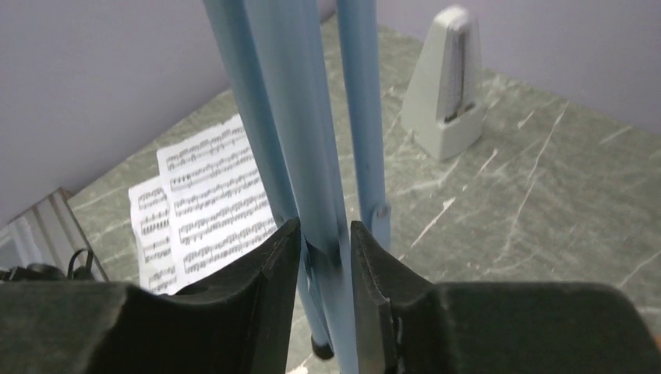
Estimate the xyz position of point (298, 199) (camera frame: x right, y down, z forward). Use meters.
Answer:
(-0.016, 0.006, 0.139)

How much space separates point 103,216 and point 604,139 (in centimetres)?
80.6

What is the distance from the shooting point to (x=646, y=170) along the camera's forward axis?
1.517 ft

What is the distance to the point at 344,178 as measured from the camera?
0.534m

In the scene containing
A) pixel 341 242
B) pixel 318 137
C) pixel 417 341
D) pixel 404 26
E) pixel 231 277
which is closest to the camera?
pixel 417 341

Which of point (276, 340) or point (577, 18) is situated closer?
point (276, 340)

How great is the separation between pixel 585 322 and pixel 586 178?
1.799ft

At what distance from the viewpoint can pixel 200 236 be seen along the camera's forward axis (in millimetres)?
512

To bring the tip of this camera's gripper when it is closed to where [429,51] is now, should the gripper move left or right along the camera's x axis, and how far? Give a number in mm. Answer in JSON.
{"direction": "right", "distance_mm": 124}

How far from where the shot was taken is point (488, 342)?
0.099 feet

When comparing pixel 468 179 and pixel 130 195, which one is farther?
pixel 130 195

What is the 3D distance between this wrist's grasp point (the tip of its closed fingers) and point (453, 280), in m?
0.326

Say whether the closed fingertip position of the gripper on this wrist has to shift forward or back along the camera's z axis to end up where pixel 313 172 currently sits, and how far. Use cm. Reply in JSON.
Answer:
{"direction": "back", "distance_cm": 2.0}

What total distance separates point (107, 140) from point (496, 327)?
29.10 inches

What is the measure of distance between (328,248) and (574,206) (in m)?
0.438

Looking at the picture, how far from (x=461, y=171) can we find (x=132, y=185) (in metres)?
0.556

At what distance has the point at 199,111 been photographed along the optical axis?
2.238 ft

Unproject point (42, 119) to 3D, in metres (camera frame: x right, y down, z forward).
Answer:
(-0.470, -0.105, 0.534)

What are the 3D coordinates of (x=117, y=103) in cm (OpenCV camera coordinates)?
(-39.0, -14.7, 59.7)

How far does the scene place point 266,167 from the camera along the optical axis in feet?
0.499

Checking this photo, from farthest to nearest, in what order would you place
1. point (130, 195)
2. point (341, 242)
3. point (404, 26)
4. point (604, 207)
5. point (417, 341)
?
1. point (404, 26)
2. point (130, 195)
3. point (604, 207)
4. point (341, 242)
5. point (417, 341)

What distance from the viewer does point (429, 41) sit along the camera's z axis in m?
0.421

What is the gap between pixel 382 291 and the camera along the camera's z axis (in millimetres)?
73

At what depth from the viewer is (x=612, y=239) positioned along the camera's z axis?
1.371ft

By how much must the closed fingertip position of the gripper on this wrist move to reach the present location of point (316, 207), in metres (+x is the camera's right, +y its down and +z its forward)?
(-0.003, -0.010, -0.010)

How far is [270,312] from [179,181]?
0.558 metres
